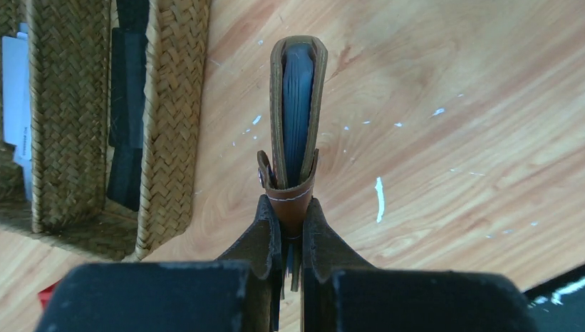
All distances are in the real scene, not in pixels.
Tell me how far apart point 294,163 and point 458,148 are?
14.6cm

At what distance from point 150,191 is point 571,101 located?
0.867 ft

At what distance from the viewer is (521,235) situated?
0.667 ft

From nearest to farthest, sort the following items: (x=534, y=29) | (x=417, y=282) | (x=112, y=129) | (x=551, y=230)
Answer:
1. (x=417, y=282)
2. (x=534, y=29)
3. (x=551, y=230)
4. (x=112, y=129)

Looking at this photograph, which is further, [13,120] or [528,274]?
[13,120]

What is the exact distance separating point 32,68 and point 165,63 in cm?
8.6

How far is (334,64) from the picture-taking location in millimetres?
208

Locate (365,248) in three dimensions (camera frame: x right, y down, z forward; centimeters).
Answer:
(5.5, 6.2, 23.1)

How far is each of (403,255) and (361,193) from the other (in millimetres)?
56

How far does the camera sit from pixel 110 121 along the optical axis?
25.3 cm

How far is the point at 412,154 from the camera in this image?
20.9 cm

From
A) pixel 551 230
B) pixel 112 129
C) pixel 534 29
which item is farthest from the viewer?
pixel 112 129

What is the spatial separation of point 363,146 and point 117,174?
0.662 feet

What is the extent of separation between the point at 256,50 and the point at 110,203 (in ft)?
0.60

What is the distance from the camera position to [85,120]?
23.5cm

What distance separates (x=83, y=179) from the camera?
0.24 metres

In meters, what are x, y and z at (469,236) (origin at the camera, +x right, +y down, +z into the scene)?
(0.123, 0.049, 0.211)

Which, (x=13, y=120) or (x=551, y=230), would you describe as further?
(x=13, y=120)

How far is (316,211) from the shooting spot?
120 millimetres

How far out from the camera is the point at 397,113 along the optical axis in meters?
0.21

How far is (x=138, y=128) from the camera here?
0.787 ft

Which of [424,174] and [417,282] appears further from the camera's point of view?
[424,174]

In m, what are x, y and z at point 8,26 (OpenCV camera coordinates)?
(-0.226, -0.112, 0.248)
